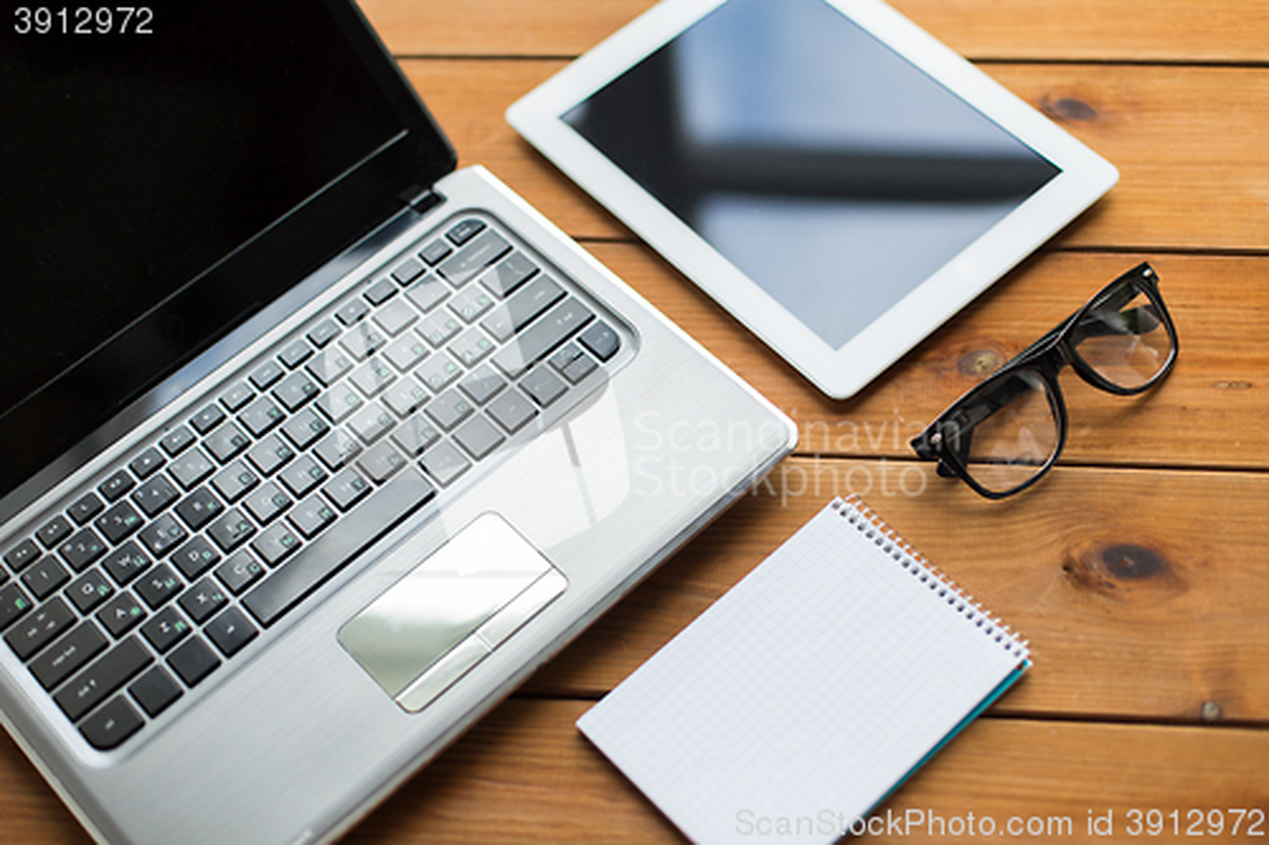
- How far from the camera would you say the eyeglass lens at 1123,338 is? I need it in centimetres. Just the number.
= 67.8
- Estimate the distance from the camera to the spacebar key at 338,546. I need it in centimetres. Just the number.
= 61.4
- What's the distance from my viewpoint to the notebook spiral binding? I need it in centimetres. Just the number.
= 63.0
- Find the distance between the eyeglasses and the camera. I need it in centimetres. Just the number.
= 66.7
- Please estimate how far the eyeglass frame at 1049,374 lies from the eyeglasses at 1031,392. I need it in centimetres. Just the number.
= 1.1
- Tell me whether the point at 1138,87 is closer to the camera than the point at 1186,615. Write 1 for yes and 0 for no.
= 0
